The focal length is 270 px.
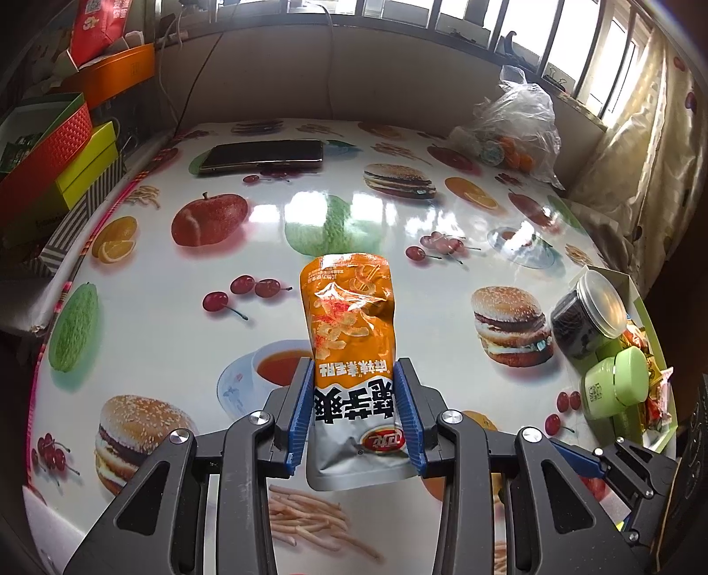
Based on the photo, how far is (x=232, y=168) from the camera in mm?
290

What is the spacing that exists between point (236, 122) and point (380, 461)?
54.1 centimetres

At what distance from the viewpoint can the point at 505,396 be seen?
0.17 m

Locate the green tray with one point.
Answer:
(631, 283)

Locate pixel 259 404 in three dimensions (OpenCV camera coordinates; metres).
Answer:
(-0.057, 0.066, 0.152)

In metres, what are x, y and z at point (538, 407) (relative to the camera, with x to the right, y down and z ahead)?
(0.150, 0.088, 0.168)

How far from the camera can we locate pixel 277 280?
0.21 m

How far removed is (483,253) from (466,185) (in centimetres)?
14.3

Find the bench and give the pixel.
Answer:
(310, 212)

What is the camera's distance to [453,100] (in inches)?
16.76

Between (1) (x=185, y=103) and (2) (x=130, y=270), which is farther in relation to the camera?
(1) (x=185, y=103)

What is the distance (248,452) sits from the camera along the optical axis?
0.206 ft

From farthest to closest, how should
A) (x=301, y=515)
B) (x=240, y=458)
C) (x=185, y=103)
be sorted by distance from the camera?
(x=185, y=103)
(x=301, y=515)
(x=240, y=458)

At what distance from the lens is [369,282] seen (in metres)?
0.15

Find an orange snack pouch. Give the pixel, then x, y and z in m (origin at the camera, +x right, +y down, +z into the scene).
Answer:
[352,350], at (0.000, 0.024, 0.121)

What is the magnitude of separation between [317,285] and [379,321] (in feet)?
0.13

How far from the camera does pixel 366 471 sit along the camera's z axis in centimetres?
9.5

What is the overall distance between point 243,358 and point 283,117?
47.4 cm

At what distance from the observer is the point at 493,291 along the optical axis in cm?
23.0

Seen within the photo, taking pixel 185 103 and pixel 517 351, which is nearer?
pixel 517 351
